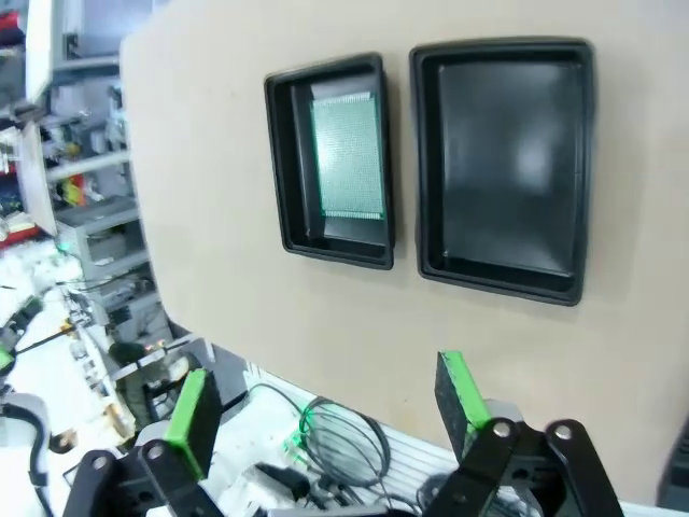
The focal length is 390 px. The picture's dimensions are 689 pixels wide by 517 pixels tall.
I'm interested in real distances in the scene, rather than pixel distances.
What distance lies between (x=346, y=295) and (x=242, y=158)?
0.213 meters

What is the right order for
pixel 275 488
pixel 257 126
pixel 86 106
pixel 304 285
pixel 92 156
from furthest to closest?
pixel 86 106
pixel 92 156
pixel 275 488
pixel 304 285
pixel 257 126

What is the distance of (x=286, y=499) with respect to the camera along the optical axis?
94.6 centimetres

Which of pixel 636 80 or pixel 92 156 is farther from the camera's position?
pixel 92 156

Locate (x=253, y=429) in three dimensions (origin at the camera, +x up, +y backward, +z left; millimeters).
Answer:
(-348, -775, 197)

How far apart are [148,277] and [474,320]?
2.491 metres

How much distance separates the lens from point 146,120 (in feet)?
1.932

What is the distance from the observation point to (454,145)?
11.76 inches

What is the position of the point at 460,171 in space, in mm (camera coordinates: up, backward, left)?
(78, -304, -94)

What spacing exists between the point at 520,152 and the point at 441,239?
0.103 metres

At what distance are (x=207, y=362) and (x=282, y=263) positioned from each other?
95.87 inches

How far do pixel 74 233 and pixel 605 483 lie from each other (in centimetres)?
222.9

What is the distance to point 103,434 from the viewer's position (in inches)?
81.99

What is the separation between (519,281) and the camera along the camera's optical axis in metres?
0.284

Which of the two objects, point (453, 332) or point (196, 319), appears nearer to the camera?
point (453, 332)

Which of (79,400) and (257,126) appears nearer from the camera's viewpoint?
(257,126)

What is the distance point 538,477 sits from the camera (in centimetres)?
8.7

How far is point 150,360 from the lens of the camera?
2192 mm

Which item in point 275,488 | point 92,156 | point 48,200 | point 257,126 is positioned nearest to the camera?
point 257,126

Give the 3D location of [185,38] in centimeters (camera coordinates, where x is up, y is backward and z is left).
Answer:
(33.0, -46.2, 23.0)

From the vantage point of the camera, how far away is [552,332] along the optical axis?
29.8 cm

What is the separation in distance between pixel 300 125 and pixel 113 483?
0.369 metres

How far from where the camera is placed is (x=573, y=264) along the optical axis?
0.264 meters
